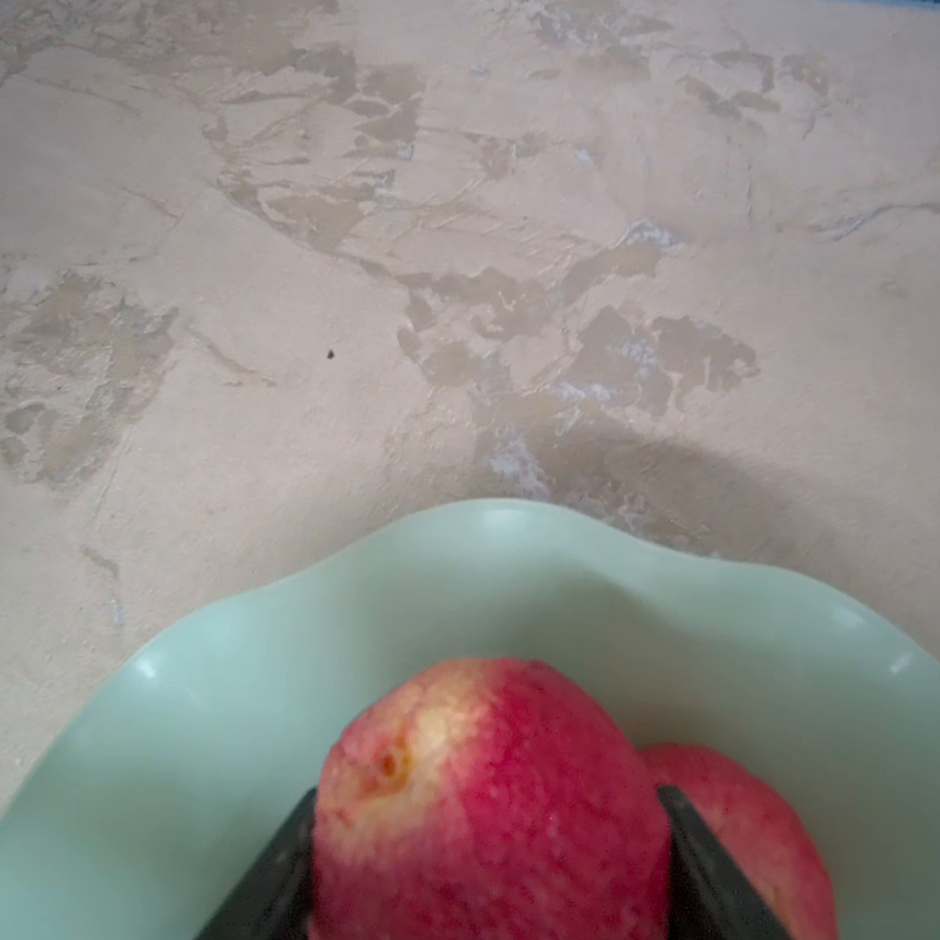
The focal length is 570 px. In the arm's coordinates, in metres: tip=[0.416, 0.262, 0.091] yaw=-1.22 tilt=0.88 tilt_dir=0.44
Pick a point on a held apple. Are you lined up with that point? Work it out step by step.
Held apple: pixel (474, 889)
Where the gripper would land if lowered straight down: (486, 830)
Gap right in the image ≈ 0.002 m
Gap up in the image ≈ -0.003 m
Image right, in the arm's axes = (cos(yaw), sin(yaw)) = (cos(-1.22), sin(-1.22)) = (0.344, -0.939)
Image up, in the arm's axes = (-sin(yaw), cos(yaw)) = (0.939, 0.344)
Move = gap right * image right + gap up * image up = 0.002 * (0.344, -0.939) + (-0.003) * (0.939, 0.344) = (-0.002, -0.003) m
Goal = tip + move = (0.416, 0.262) + (-0.002, -0.003) = (0.414, 0.259) m
Distance to move = sqrt((-0.002)^2 + (-0.003)^2) = 0.004 m
Lined up (within 0.02 m)? 0.004 < 0.02, so yes
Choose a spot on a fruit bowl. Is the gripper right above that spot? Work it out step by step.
Fruit bowl: pixel (181, 757)
Where the gripper would land if lowered straight down: (486, 830)
Gap right in the image ≈ -0.067 m
Gap up in the image ≈ 0.011 m
Image right, in the arm's axes = (cos(yaw), sin(yaw)) = (cos(-1.22), sin(-1.22)) = (0.344, -0.939)
Image up, in the arm's axes = (-sin(yaw), cos(yaw)) = (0.939, 0.344)
Move = gap right * image right + gap up * image up = -0.067 * (0.344, -0.939) + 0.011 * (0.939, 0.344) = (-0.013, 0.067) m
Goal = tip + move = (0.416, 0.262) + (-0.013, 0.067) = (0.403, 0.329) m
Distance to move = sqrt((-0.013)^2 + 0.067^2) = 0.068 m
Lined up (within 0.02 m)? 0.068 >= 0.02, so no
